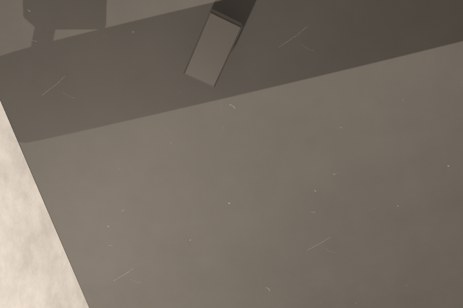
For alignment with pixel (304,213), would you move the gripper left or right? Right.
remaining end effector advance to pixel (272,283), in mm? Approximately 337 millimeters.
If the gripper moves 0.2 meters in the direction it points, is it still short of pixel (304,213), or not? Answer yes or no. Yes.
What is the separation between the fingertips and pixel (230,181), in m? Approximately 0.357 meters.
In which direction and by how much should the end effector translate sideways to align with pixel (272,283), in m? Right 0.060 meters.
